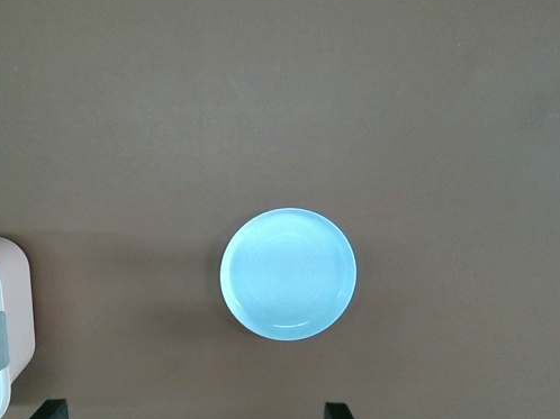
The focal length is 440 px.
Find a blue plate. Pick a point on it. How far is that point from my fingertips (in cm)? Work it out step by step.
Where the fingertips would meet: at (200, 412), depth ~ 16.4 cm
Blue plate: at (289, 263), depth ~ 60.3 cm
Forward = object depth - fingertip depth = 60.3 - 16.4 = 43.9 cm
Right of the fingertips ~ 9.5 cm
Down from the fingertips ~ -4.8 cm
Total distance = sqrt(forward**2 + right**2 + down**2) = sqrt(43.9**2 + 9.5**2 + (-4.8)**2) = 45.2 cm
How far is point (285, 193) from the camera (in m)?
0.598
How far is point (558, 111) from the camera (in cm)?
58.2
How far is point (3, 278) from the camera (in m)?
0.496
